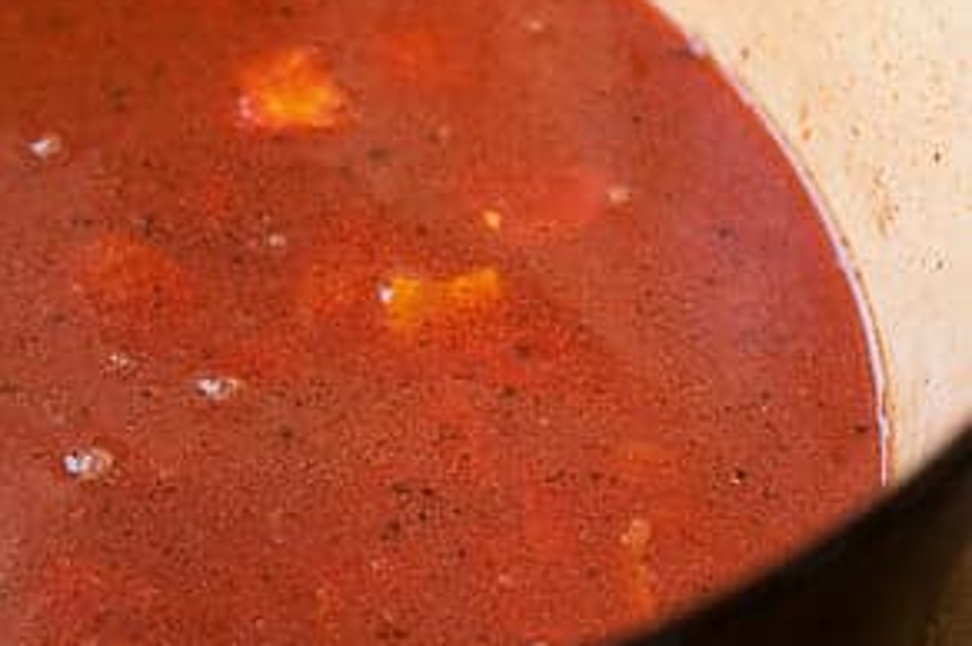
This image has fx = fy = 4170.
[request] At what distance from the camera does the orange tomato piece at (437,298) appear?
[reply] about 549 mm
